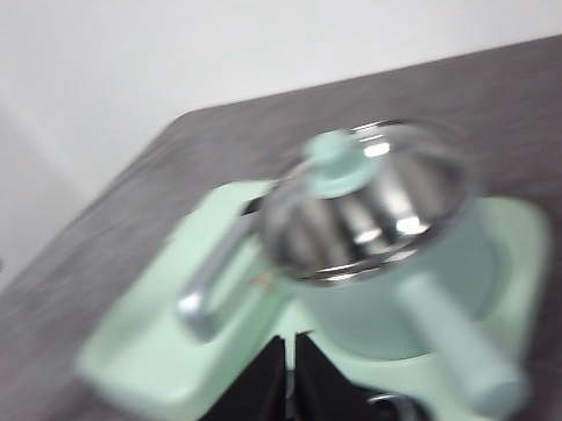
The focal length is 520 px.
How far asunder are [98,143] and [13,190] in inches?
9.04

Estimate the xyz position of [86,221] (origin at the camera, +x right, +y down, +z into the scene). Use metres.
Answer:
(-0.340, 0.020, 0.926)

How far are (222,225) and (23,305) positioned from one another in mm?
446

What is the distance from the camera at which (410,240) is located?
0.297 m

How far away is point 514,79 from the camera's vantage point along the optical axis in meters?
0.636

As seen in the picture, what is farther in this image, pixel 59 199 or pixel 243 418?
pixel 59 199

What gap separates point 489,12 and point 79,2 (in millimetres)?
774

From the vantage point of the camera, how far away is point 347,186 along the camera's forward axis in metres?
0.338

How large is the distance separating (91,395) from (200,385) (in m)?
0.240

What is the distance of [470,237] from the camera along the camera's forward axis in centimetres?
31.6

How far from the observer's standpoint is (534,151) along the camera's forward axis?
521mm

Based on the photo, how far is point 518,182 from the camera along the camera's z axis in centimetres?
49.9

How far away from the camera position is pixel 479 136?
0.581 metres

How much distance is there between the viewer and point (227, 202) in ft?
1.811

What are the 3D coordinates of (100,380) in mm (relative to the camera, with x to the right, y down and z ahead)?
(-152, 144, 441)

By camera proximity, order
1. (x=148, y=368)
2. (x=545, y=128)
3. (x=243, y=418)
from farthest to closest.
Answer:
1. (x=545, y=128)
2. (x=148, y=368)
3. (x=243, y=418)

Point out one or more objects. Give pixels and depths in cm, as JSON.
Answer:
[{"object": "lid", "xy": [371, 211], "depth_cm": 34.6}]

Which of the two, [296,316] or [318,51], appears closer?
[296,316]
